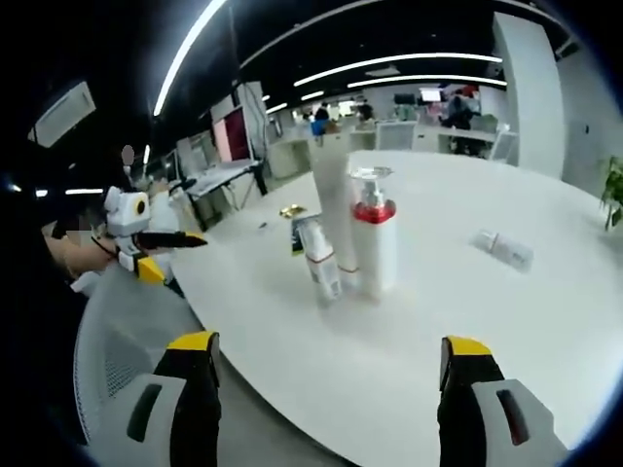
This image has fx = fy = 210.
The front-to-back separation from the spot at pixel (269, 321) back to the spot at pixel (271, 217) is 0.300 m.
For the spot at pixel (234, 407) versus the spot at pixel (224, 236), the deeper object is the spot at pixel (224, 236).
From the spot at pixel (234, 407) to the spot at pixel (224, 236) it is 0.455 m.
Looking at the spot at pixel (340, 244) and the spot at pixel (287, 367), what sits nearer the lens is the spot at pixel (287, 367).
